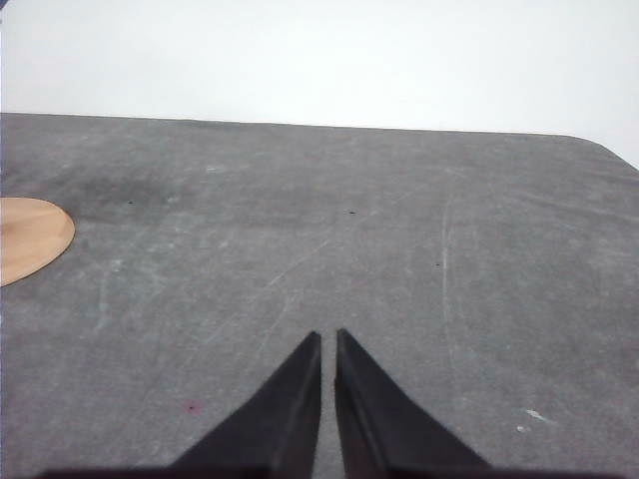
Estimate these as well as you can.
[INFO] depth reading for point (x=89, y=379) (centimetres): 26.5
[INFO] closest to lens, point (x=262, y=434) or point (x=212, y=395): point (x=262, y=434)
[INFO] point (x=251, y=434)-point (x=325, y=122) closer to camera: point (x=251, y=434)
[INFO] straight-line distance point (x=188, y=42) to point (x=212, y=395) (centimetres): 56.1
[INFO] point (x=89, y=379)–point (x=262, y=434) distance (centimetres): 23.5
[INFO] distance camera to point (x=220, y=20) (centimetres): 64.1
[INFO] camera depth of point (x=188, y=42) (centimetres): 65.5
